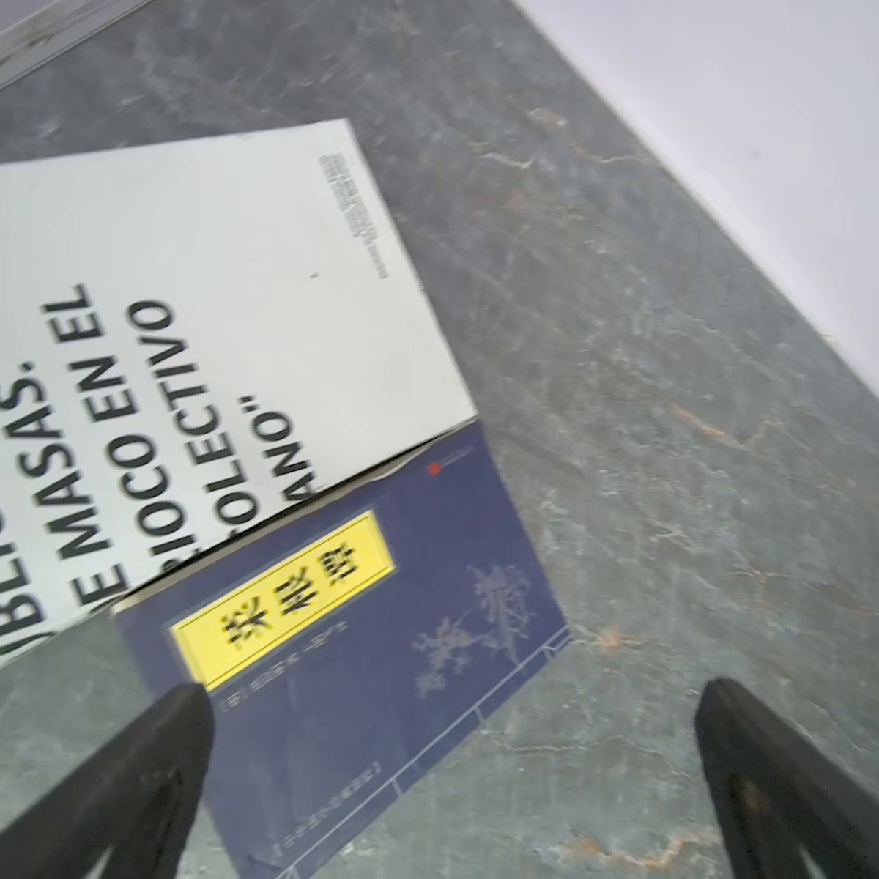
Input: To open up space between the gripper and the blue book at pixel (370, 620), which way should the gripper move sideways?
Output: right
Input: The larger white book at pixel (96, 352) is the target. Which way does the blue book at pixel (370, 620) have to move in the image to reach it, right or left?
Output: left
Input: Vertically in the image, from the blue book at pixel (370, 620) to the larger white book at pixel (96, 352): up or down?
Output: up
